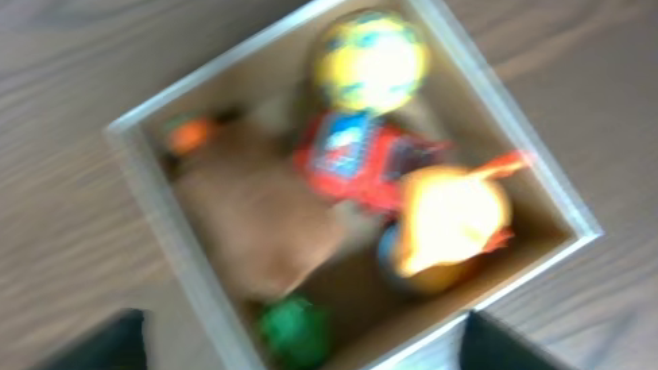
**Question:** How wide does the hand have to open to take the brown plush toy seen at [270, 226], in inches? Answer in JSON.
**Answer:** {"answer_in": 2.6}

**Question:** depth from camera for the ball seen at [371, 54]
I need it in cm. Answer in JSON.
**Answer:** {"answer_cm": 25.6}

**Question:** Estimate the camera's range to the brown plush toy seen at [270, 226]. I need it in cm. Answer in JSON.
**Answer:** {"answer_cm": 24.0}

